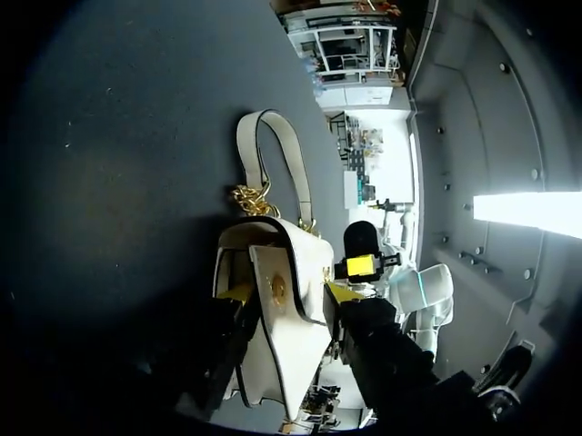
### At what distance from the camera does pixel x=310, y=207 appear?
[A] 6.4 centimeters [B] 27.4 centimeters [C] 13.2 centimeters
B

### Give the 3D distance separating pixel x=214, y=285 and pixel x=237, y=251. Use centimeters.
2.6 centimeters

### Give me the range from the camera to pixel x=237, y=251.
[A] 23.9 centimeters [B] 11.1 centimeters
B

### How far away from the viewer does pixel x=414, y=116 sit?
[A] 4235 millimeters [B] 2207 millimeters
A

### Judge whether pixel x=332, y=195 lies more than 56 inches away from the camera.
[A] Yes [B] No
B

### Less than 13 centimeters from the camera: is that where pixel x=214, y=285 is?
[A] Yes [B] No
A

